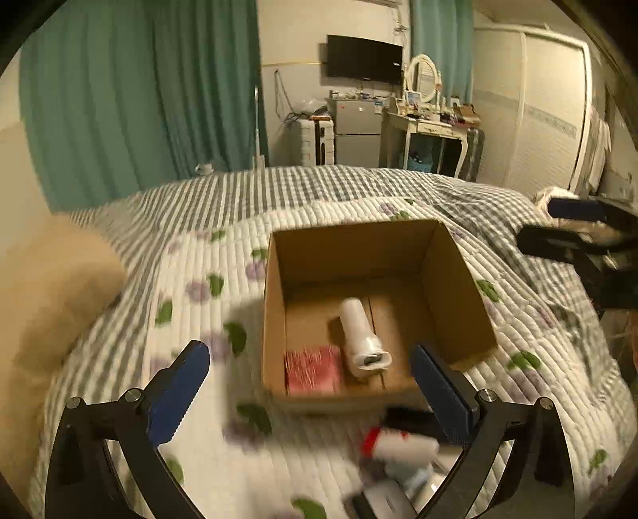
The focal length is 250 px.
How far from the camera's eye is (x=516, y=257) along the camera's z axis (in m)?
0.28

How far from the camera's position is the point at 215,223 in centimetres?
47.0

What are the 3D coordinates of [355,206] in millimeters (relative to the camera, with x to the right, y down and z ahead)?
(98, -140, 497)

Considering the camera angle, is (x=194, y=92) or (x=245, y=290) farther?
(x=194, y=92)

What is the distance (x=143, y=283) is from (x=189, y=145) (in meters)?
2.20

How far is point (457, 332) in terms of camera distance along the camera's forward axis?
0.25 m

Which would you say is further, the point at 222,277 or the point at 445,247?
the point at 222,277

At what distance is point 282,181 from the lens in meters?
0.56

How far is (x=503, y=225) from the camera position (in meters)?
0.33

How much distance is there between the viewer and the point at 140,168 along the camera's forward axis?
1307 millimetres

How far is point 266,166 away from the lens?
2.17 metres

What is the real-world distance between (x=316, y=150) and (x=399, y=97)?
43.55 inches

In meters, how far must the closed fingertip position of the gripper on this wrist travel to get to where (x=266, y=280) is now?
0.12

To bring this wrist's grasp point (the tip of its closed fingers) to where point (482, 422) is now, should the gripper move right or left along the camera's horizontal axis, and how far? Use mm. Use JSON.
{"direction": "right", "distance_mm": 53}

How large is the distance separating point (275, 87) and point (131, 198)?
1.81 m

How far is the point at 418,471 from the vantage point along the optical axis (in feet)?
0.56

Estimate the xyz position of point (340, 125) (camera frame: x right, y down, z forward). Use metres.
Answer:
(0.245, -1.168, 1.678)

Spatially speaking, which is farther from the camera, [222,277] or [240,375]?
[222,277]

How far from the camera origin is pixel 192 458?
0.511ft

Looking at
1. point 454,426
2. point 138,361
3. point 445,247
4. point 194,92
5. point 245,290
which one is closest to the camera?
point 454,426

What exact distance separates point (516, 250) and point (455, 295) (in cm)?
17.5

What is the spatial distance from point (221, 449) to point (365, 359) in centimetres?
18.8

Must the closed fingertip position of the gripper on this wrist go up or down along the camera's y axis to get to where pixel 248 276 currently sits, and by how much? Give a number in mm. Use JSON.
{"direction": "up", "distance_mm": 30}

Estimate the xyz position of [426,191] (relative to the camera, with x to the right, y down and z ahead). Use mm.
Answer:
(300, -211, 556)

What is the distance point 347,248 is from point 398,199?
294 mm

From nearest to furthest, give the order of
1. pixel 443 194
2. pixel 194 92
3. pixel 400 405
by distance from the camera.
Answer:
pixel 400 405, pixel 443 194, pixel 194 92

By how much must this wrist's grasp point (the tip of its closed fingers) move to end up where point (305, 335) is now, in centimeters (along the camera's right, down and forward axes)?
(-0.5, 4.7, 18.5)
